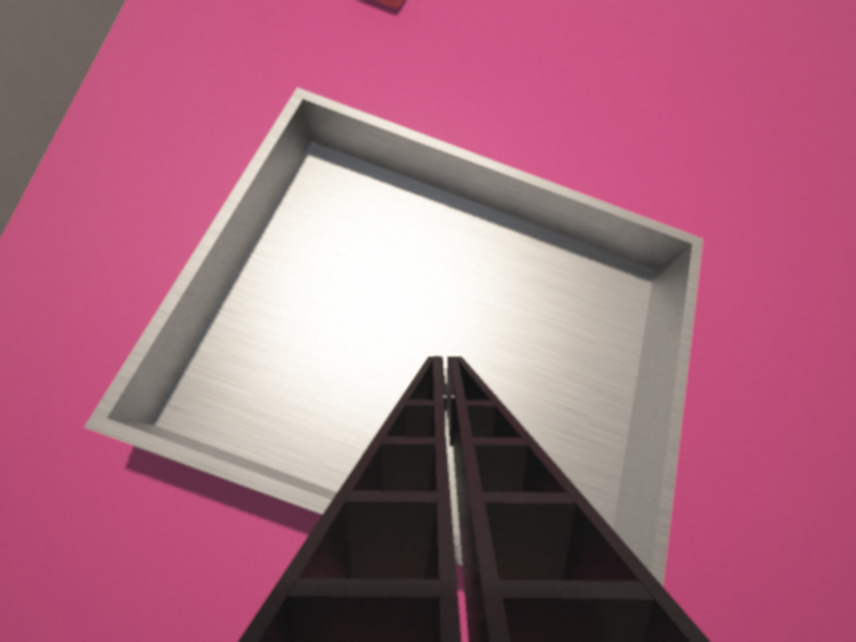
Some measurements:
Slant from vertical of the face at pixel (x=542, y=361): 90 degrees
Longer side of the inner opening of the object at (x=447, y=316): 21.7 cm
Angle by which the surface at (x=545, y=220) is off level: 89 degrees
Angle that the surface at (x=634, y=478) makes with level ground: 90 degrees
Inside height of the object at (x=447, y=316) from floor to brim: 3.0 cm
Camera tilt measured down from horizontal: 71 degrees
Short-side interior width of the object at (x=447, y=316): 17.2 cm
